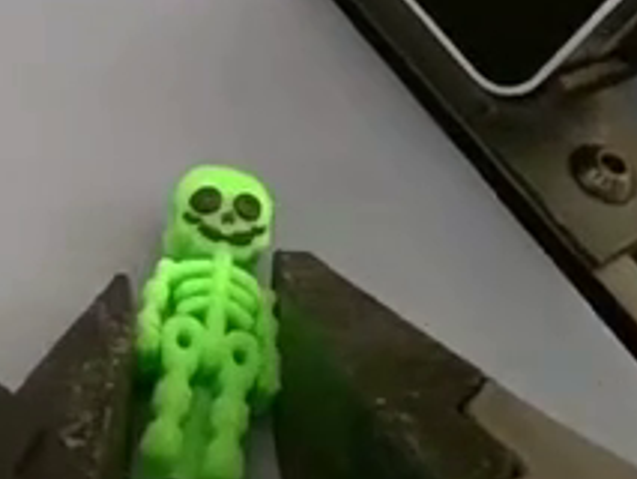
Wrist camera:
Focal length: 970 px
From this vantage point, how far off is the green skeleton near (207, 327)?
97 millimeters.
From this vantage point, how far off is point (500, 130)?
137 millimeters.
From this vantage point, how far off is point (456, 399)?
76 millimeters.
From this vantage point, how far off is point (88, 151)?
117 millimeters.
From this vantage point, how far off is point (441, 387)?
78 millimeters.
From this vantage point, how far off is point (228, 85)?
130 millimeters.
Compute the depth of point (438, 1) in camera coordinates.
127 millimeters.
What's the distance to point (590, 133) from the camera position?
139 millimeters.
